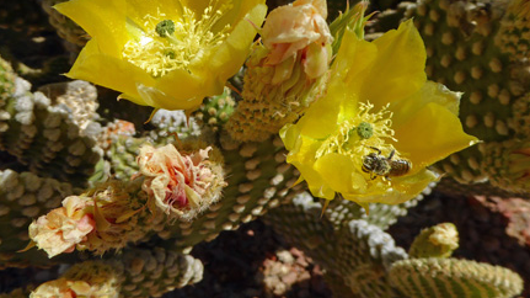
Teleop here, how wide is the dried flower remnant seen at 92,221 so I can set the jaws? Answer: Approx. 0.7 inches
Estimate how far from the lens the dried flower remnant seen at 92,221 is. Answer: Approx. 6.2 inches
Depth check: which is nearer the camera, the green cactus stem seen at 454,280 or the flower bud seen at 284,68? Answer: The flower bud
